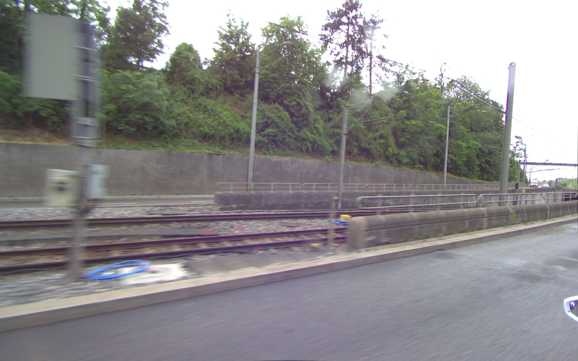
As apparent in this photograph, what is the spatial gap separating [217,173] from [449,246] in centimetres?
1811

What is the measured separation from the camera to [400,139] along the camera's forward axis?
44920 millimetres

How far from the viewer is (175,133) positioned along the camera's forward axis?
74.8ft

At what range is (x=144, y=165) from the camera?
65.5 feet

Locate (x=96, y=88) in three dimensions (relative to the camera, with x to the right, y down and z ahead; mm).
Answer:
(-3002, -1392, 4578)

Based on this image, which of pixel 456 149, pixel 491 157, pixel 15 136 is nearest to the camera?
pixel 15 136

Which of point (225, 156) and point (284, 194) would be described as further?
point (225, 156)

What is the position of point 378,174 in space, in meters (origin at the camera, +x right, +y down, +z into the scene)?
(9.73, -0.83, 33.08)

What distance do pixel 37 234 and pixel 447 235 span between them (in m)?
9.86

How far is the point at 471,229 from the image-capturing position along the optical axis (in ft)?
27.4

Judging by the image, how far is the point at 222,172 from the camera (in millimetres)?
22743

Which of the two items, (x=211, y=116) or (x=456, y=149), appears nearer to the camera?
(x=211, y=116)

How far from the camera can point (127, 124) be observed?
67.3 feet

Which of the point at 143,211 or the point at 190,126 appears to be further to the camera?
the point at 190,126

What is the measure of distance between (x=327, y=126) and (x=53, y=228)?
27430 mm

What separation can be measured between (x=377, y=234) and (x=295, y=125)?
24.5 metres

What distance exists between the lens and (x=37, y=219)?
924cm

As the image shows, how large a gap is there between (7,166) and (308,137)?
22.1m

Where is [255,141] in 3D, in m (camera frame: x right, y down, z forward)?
(-3.18, -3.52, 26.66)

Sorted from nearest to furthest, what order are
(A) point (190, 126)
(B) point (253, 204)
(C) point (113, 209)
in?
(C) point (113, 209) → (B) point (253, 204) → (A) point (190, 126)

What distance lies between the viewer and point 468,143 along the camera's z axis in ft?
163

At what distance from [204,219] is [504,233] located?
30.7ft

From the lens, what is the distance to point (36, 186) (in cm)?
1695
